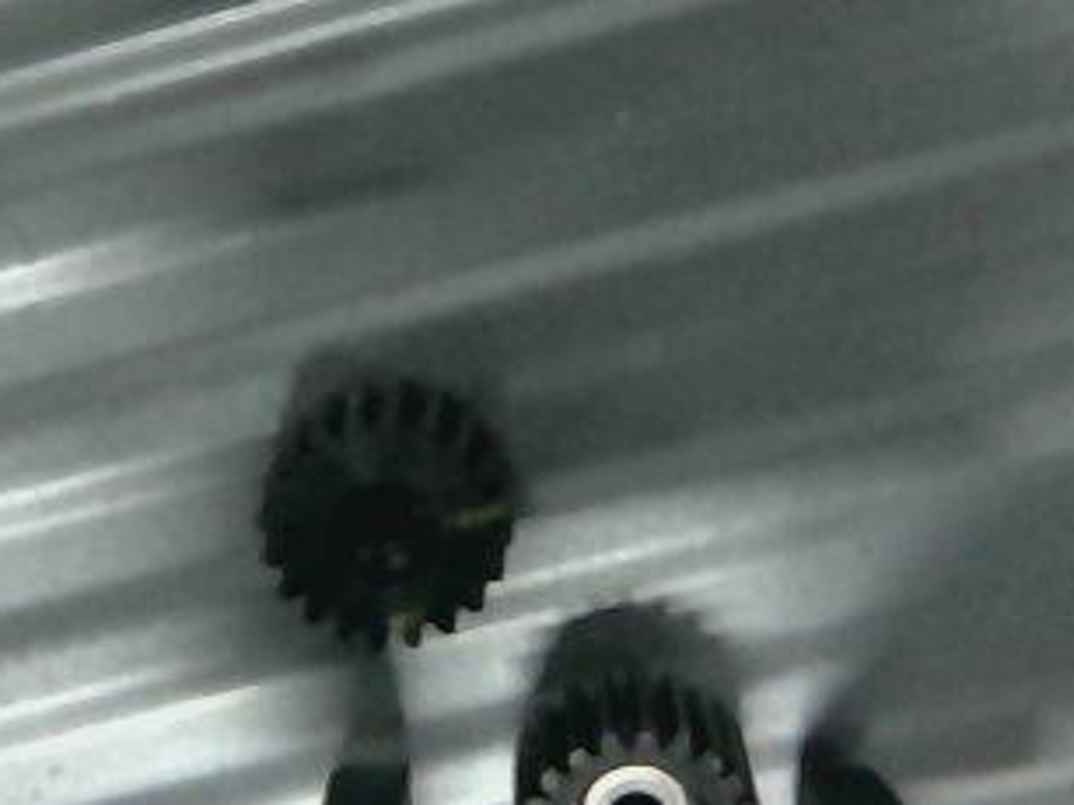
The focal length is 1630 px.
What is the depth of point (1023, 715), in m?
0.15
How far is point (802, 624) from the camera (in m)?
0.15
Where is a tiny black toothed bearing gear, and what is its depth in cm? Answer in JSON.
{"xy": [386, 516], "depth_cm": 13.6}
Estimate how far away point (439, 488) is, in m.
0.13
